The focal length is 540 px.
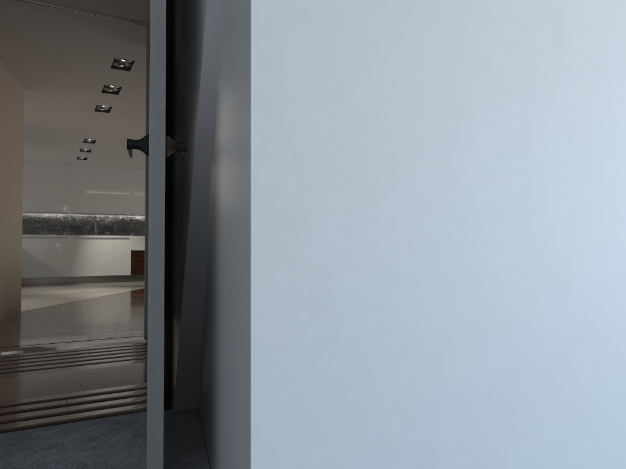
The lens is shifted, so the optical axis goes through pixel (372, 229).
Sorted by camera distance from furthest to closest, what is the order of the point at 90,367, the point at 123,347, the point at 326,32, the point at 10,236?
the point at 10,236 > the point at 123,347 > the point at 90,367 > the point at 326,32

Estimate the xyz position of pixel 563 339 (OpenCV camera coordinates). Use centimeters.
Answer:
(42, 24, 117)

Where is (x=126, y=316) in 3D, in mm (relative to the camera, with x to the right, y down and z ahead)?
(-2516, 895, 5499)

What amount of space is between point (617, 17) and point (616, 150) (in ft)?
1.04

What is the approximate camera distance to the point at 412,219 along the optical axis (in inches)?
40.9

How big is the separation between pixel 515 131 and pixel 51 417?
214 centimetres

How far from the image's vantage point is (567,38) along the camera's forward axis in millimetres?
1205

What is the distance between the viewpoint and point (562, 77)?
1.19m

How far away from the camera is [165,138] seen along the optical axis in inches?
56.3

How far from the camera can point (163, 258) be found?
1416 millimetres

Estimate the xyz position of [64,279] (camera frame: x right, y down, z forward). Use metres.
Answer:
(-6.30, 1.03, 11.01)

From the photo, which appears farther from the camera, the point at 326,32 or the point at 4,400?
the point at 4,400

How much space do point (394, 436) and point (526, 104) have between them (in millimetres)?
733

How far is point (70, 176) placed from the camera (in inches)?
449

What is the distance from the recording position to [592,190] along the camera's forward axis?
1215 mm

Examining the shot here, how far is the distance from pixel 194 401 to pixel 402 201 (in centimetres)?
167

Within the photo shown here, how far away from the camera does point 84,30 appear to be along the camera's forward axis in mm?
4460

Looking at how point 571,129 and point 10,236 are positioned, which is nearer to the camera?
point 571,129

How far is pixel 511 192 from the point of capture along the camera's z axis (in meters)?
1.13

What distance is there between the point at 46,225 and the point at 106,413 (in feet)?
35.8

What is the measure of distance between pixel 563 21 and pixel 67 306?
6.94 meters

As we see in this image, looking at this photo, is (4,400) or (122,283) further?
(122,283)

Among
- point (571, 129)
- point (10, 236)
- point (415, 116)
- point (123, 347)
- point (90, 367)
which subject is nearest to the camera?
point (415, 116)
